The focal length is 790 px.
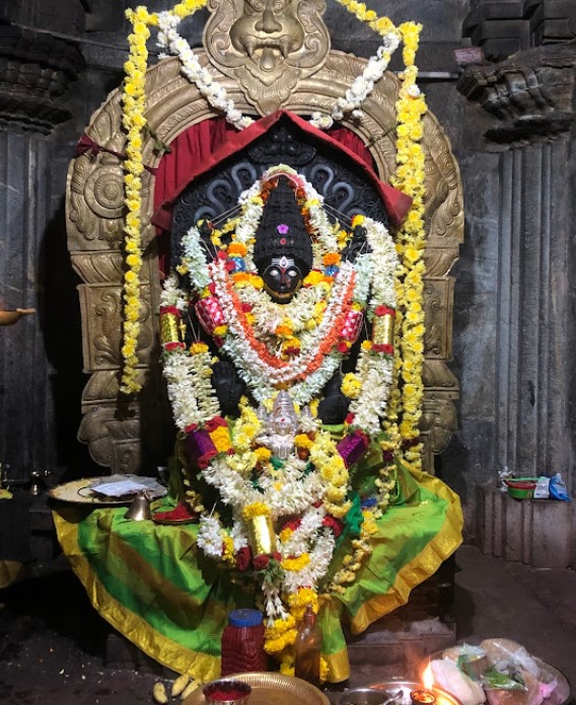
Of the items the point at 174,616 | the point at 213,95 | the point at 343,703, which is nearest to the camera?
the point at 343,703

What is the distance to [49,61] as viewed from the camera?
5.45 metres

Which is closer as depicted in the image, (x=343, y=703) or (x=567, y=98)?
(x=343, y=703)

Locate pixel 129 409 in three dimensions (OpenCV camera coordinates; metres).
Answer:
(-1.06, 0.38, 5.30)

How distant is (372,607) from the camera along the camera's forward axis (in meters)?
4.13

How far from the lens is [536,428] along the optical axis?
5.87 m

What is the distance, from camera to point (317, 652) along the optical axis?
3.69 m

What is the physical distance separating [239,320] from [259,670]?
1783 millimetres

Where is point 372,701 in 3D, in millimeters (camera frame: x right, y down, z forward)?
(344, 1418, 3209)

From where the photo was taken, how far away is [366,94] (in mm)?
5246

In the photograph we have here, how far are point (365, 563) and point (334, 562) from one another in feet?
0.61

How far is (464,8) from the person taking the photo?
6.12m

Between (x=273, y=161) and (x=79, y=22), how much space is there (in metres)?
2.18

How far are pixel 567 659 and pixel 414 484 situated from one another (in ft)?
4.14

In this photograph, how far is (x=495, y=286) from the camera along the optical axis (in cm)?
610

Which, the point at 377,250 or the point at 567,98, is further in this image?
the point at 567,98

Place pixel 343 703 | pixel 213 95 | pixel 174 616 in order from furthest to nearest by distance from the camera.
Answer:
pixel 213 95, pixel 174 616, pixel 343 703

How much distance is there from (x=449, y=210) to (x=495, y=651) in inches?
113

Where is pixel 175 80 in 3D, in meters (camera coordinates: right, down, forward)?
(-0.74, -1.79, 5.19)

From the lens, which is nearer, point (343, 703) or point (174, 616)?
point (343, 703)

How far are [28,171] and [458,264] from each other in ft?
10.8

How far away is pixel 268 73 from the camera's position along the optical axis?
522 cm

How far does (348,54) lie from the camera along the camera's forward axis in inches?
209
